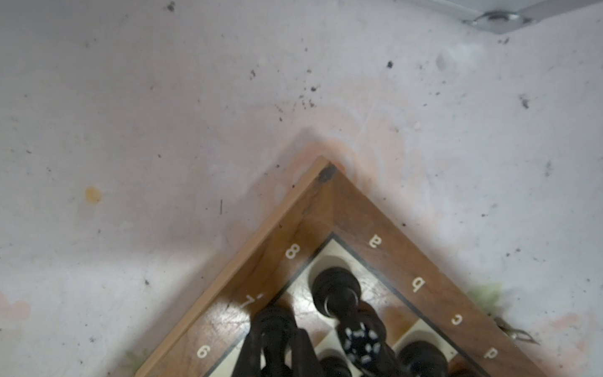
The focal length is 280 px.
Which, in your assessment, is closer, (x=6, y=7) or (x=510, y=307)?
(x=6, y=7)

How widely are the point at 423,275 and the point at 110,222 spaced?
123 millimetres

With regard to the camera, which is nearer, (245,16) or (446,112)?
(245,16)

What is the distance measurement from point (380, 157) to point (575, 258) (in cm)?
10.9

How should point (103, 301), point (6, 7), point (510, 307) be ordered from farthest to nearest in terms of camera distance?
point (510, 307) → point (103, 301) → point (6, 7)

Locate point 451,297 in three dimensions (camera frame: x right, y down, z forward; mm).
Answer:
(59, 41, 119)

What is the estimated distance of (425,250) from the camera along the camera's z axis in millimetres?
129

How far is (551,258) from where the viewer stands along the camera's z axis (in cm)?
14.1

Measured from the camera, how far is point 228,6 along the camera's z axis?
9.4 centimetres

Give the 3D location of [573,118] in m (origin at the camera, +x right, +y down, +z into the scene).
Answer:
(0.110, -0.027, 0.126)

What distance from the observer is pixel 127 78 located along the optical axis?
0.306 ft

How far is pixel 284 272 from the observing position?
0.104 meters

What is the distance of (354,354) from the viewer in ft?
0.273

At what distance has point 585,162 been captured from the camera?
132 millimetres

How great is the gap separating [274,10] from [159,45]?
0.041 meters

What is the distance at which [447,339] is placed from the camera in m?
0.124

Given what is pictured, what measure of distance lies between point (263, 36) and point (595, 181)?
0.503 ft

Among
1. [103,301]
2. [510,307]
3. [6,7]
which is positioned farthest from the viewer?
[510,307]

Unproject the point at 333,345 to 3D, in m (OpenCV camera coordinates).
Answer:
(0.012, 0.058, 0.114)

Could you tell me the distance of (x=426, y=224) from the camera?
0.126 m

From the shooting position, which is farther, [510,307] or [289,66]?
[510,307]

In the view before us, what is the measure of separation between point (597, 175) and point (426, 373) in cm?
10.9

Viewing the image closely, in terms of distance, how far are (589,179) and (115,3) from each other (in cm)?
19.9
